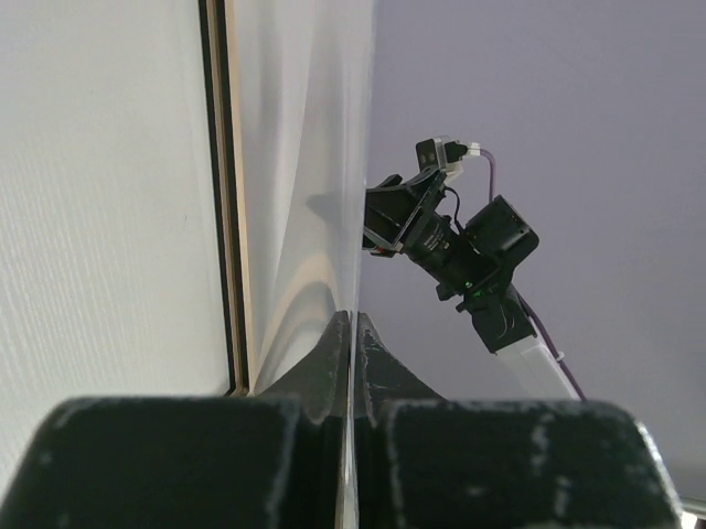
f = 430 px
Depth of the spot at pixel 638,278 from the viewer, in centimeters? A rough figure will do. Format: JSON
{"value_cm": 76}
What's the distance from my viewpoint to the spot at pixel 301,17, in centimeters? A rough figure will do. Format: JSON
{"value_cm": 53}
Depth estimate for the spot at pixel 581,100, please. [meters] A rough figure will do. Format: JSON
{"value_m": 0.69}
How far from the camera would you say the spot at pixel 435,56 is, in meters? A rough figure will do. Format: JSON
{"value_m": 0.72}
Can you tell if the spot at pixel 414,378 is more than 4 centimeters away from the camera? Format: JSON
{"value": true}
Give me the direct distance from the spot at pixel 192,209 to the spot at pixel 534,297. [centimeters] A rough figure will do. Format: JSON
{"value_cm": 66}
